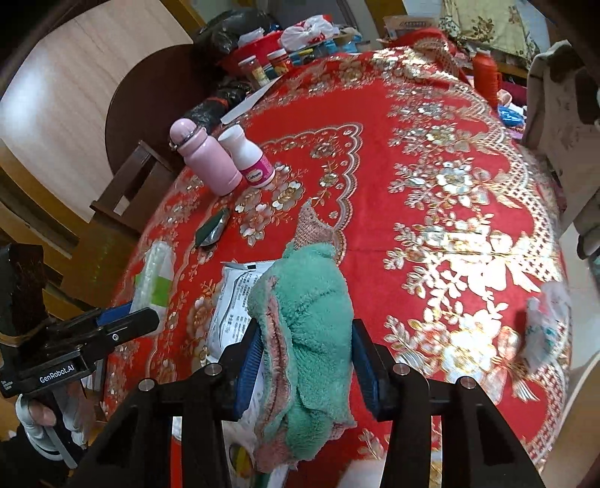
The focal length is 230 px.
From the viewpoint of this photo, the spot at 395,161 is 28 centimeters away.
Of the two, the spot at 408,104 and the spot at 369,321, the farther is the spot at 408,104.
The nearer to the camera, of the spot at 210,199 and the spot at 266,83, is the spot at 210,199.
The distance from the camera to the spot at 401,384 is 7 centimeters.
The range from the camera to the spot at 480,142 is 23 centimeters.
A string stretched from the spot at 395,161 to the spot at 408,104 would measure 20 centimeters.
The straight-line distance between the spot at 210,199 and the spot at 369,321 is 38 centimeters.
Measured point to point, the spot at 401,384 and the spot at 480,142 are 36 centimeters apart.
